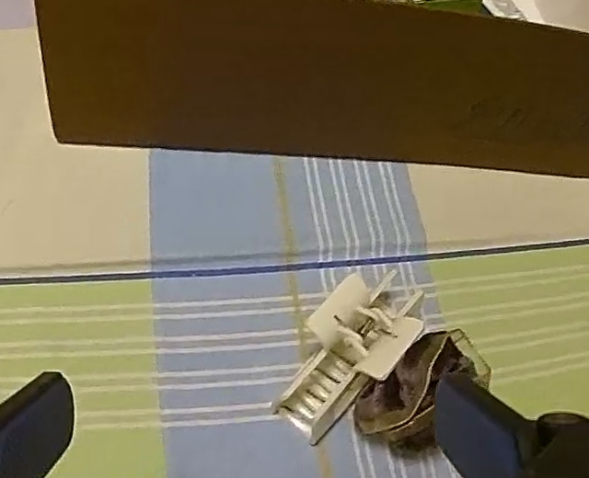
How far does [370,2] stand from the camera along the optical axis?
0.924 feet

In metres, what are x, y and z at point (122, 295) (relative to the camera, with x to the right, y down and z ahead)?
(-0.083, 0.028, 0.324)

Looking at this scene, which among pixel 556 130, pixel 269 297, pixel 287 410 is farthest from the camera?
pixel 556 130

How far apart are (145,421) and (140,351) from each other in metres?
0.034

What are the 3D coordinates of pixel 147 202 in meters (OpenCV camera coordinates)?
(-0.076, -0.019, 0.352)

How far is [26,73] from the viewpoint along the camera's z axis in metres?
0.377

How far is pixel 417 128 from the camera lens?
1.195 feet

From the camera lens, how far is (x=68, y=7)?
0.893 ft

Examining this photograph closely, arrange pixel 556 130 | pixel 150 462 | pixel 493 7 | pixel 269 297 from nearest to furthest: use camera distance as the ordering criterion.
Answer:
pixel 150 462, pixel 269 297, pixel 556 130, pixel 493 7

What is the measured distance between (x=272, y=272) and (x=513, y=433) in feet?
0.802

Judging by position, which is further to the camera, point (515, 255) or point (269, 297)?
point (515, 255)

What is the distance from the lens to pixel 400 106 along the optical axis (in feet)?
1.141

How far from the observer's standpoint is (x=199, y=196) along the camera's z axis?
14.15 inches

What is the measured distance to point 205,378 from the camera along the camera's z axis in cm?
31.3

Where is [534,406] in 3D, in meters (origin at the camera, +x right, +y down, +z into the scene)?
(0.125, 0.087, 0.335)

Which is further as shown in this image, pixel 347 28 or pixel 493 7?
pixel 493 7

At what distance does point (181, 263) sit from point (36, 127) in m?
0.117

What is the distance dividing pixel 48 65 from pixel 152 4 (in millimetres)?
66

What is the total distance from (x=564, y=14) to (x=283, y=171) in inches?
10.07

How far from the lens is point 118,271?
1.083 feet

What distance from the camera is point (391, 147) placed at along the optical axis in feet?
1.245

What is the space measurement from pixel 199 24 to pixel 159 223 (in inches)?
4.24

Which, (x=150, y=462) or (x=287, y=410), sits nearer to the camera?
(x=150, y=462)
